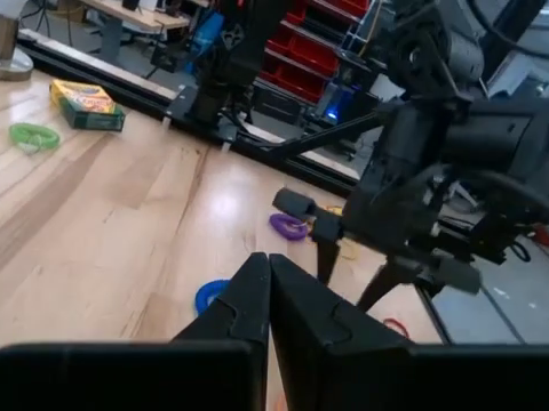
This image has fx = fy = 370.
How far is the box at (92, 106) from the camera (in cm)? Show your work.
Actual span ≈ 9.7 cm
Edges: (52, 101), (123, 111)
Apparent span = √((123 - 52)² + (111 - 101)²) = 72 px
Distance = focal length · actual span / apparent span = 370 · 9.7 / 72 = 49.8 cm
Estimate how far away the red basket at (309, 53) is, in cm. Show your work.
Actual span ≈ 53.1 cm
Edges: (290, 45), (337, 65)
Apparent span = √((337 - 290)² + (65 - 45)²) = 51 px
Distance = focal length · actual span / apparent span = 370 · 53.1 / 51 = 385.2 cm
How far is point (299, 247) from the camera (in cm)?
47.0
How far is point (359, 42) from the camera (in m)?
3.817
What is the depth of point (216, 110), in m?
0.620
